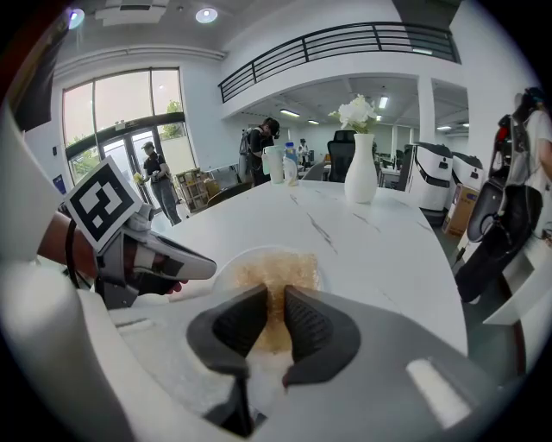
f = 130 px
**Give the depth of the plate at (x=227, y=269) relative to the camera.
a. 11.9 inches
b. 8.0 inches
c. 5.4 inches
d. 17.7 inches**
b

**checking depth order, the spot at (x=323, y=126) or the spot at (x=177, y=265) nearer the camera?
a. the spot at (x=177, y=265)
b. the spot at (x=323, y=126)**
a

**Depth to the spot at (x=282, y=272), please.
a. 6.8 inches
b. 2.6 inches
c. 11.1 inches
d. 4.2 inches**
d

**How far from the camera would you say the spot at (x=263, y=285) is?
a. 7.7 inches
b. 14.9 inches
c. 28.8 inches
d. 4.0 inches**
d

**Could you estimate how far the spot at (x=184, y=278) is from the camera?
a. 0.7 inches
b. 2.7 inches
c. 5.3 inches
d. 1.4 inches**
c

**Which is the closer of the two, the spot at (x=191, y=173) or the spot at (x=387, y=146)?
a. the spot at (x=191, y=173)
b. the spot at (x=387, y=146)**
a

